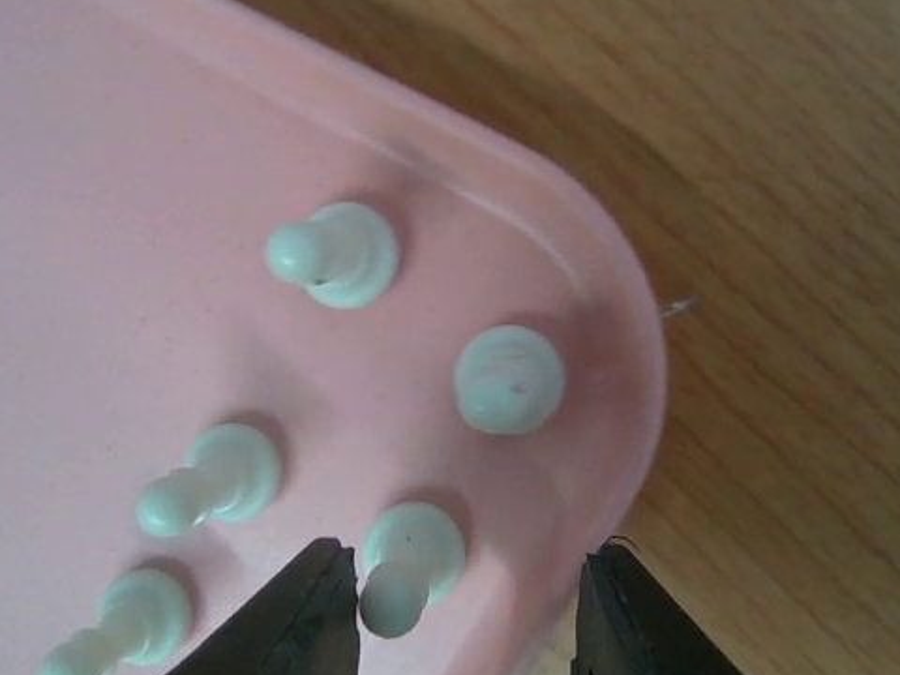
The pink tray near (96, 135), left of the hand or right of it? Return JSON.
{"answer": "left"}

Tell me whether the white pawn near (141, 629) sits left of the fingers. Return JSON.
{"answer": true}

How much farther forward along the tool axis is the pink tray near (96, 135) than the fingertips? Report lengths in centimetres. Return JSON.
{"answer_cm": 5.1}

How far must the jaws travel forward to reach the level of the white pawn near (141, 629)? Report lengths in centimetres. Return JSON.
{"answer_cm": 1.4}

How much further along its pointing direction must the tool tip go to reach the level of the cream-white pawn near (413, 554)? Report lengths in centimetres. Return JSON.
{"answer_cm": 1.3}

